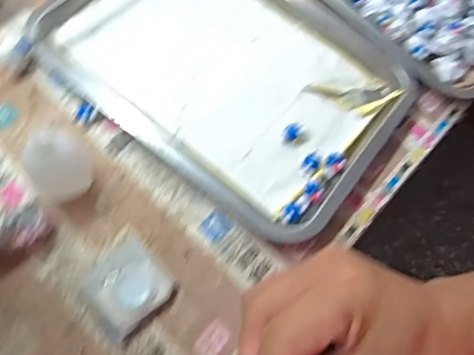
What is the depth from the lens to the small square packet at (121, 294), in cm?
32.5
